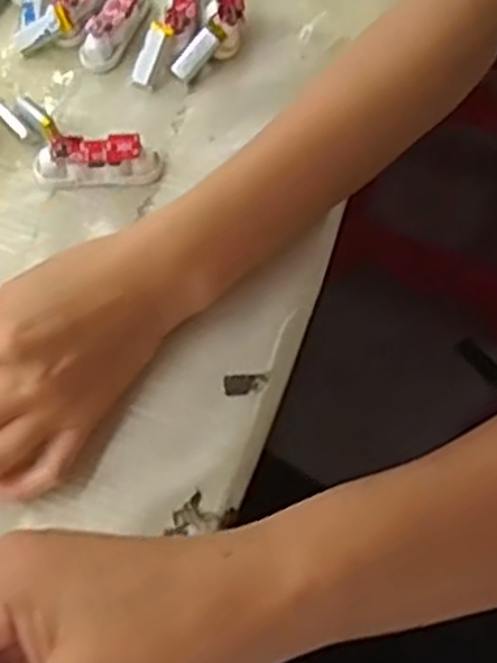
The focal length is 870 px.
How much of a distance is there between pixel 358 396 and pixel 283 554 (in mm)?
988

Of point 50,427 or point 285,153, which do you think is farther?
point 285,153

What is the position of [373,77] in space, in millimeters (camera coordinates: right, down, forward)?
(58, -118, 402)

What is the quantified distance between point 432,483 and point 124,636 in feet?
0.37

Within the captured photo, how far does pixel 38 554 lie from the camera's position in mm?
266

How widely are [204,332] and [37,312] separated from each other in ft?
0.29

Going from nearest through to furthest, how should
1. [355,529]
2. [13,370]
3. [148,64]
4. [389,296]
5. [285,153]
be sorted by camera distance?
[355,529] < [13,370] < [285,153] < [148,64] < [389,296]

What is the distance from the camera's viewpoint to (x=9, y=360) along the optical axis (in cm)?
34.2

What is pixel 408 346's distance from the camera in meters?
1.23

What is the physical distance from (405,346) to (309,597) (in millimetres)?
975

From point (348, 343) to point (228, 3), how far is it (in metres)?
0.82

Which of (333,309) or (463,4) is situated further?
(333,309)

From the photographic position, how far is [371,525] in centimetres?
29.0

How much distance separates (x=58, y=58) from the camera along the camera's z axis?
18.18 inches

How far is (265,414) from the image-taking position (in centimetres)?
39.1

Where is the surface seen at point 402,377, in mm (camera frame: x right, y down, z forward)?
(212, 63, 1238)

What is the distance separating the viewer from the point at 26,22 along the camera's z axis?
458mm

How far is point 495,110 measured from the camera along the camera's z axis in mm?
919

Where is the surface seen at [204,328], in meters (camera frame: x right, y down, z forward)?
(-0.020, -0.002, 0.402)

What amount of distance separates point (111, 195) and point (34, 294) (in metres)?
0.11

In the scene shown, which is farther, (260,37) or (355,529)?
(260,37)

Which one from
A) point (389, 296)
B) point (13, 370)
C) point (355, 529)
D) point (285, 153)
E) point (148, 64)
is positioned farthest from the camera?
point (389, 296)

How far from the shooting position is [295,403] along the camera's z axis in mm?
1274
